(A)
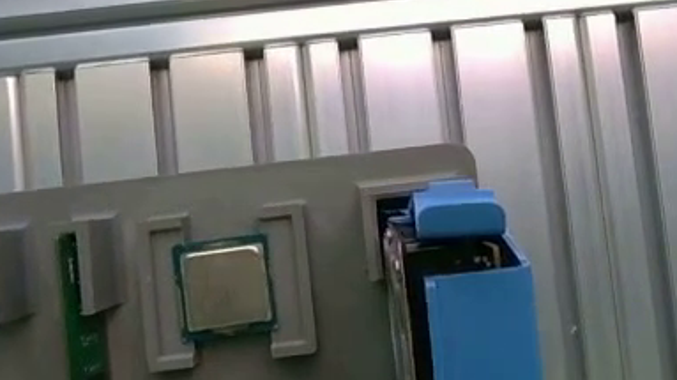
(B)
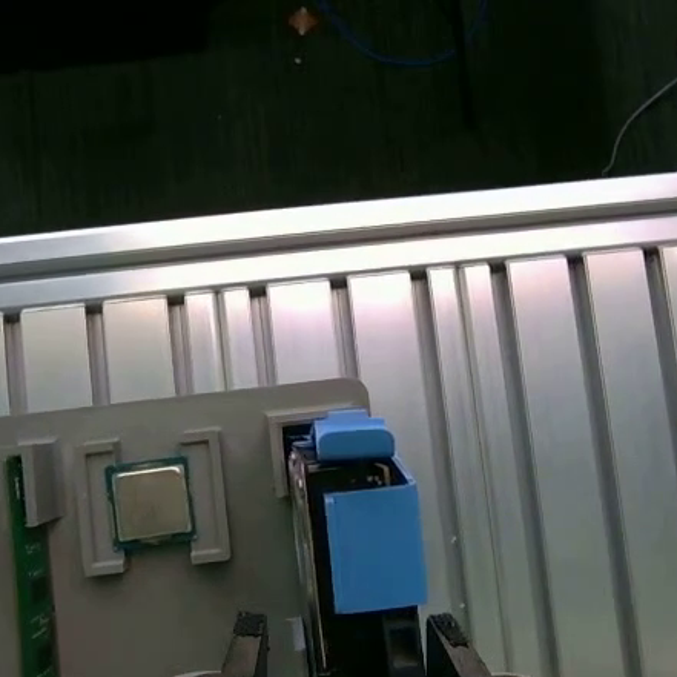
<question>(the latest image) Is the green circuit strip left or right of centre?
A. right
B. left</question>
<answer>B. left</answer>
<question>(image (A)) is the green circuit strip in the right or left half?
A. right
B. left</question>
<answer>B. left</answer>
